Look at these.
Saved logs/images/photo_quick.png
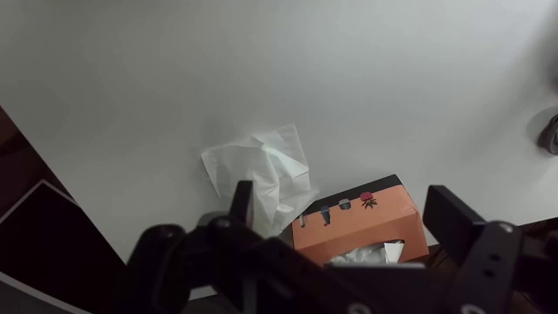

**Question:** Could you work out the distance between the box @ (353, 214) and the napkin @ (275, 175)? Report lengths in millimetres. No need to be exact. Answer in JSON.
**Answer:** {"answer_mm": 168}

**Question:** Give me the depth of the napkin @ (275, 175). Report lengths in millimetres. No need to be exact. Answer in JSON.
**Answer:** {"answer_mm": 604}

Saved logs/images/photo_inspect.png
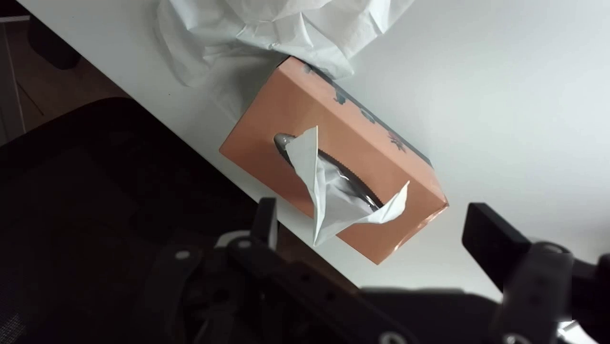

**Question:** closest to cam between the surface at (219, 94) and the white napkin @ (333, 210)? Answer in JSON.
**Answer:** {"answer": "white napkin @ (333, 210)"}

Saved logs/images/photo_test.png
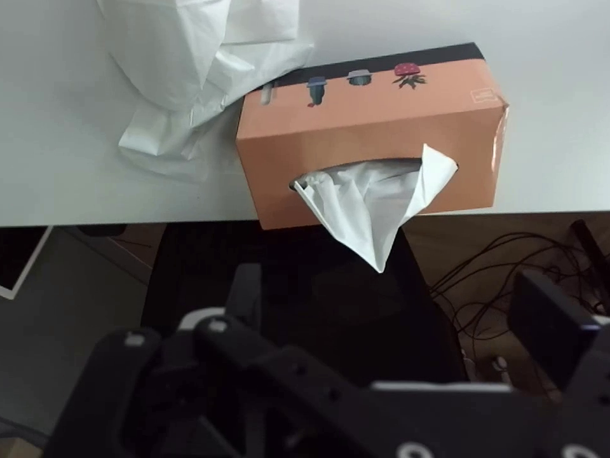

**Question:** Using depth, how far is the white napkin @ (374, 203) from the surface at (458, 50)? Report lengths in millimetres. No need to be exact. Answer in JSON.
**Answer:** {"answer_mm": 192}

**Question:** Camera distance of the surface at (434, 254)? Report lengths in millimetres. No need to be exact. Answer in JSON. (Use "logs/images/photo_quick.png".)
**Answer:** {"answer_mm": 1874}

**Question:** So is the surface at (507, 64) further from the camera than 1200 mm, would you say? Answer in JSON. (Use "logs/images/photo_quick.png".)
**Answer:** {"answer": false}

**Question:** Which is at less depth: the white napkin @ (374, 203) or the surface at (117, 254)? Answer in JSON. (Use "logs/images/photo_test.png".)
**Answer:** {"answer": "white napkin @ (374, 203)"}

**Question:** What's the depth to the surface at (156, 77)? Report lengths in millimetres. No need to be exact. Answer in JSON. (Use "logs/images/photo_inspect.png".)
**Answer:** {"answer_mm": 486}

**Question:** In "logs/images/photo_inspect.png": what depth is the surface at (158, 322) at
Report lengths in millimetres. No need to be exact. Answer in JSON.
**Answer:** {"answer_mm": 81}

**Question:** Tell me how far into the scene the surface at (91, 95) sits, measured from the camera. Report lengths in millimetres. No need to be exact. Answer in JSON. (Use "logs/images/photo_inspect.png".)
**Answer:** {"answer_mm": 1362}

